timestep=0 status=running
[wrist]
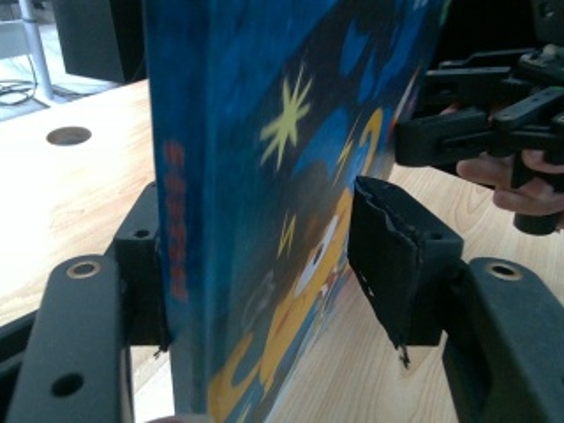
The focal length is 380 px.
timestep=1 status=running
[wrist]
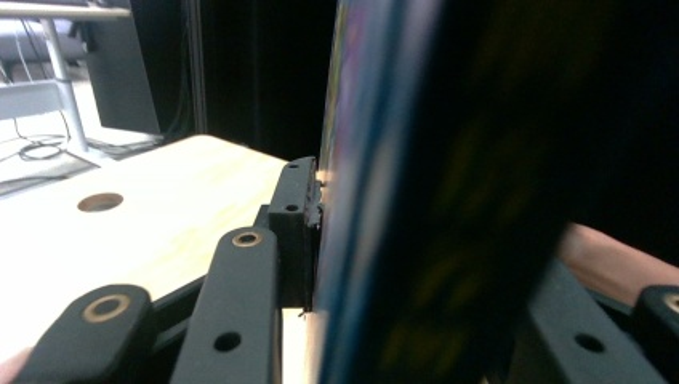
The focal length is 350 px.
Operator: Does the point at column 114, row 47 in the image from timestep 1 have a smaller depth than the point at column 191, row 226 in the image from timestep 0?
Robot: no
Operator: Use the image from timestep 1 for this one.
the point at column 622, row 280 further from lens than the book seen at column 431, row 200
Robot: yes
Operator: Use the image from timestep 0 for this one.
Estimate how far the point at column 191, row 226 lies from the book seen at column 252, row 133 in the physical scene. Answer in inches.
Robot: 0.7 in
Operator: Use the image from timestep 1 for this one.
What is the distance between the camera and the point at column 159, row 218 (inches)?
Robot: 16.5 in
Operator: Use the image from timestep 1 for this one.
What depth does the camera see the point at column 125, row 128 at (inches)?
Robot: 74.2 in
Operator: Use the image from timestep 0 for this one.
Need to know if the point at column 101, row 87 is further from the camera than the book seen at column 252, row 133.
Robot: yes
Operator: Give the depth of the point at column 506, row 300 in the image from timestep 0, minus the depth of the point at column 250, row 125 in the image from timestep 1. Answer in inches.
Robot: -61.0 in
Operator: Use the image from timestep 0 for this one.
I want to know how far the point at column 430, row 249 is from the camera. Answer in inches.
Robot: 3.0 in
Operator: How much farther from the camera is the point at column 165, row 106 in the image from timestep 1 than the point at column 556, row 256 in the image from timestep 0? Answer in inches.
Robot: 52.7 in
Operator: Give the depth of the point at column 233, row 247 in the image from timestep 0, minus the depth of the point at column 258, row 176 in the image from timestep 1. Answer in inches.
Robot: -18.5 in
